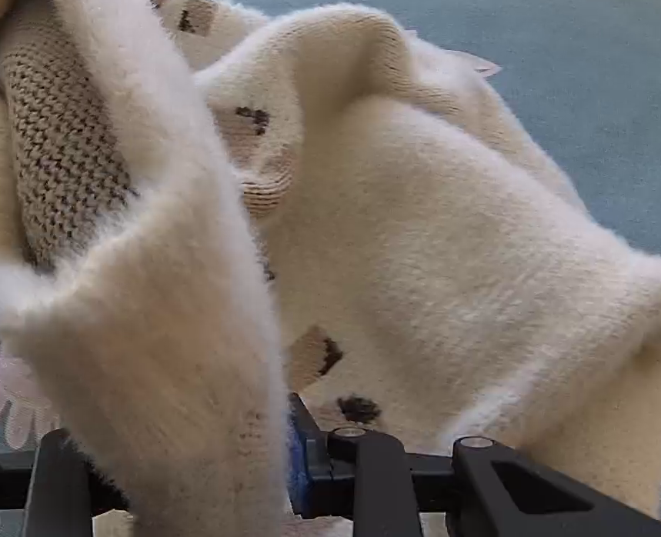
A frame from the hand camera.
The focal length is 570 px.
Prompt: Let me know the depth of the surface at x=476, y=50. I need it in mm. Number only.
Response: 390

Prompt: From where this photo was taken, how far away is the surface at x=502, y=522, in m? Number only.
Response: 0.069

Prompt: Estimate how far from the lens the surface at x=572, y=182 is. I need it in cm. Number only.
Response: 32.0

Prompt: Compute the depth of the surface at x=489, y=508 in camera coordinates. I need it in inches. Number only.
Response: 2.9

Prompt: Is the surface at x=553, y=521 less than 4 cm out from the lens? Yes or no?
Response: no

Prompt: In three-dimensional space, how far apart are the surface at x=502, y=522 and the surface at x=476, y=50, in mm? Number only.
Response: 384

